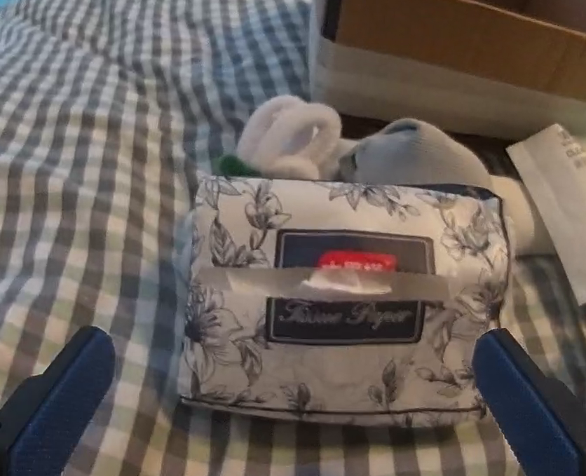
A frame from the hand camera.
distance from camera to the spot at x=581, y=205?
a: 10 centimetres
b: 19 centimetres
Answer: b: 19 centimetres
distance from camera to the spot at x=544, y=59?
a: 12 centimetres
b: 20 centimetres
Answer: b: 20 centimetres
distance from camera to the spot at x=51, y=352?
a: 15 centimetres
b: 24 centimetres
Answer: a: 15 centimetres
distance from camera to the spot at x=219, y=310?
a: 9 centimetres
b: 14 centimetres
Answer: b: 14 centimetres
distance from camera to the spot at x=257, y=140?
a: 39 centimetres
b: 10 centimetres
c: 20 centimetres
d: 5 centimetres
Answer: c: 20 centimetres
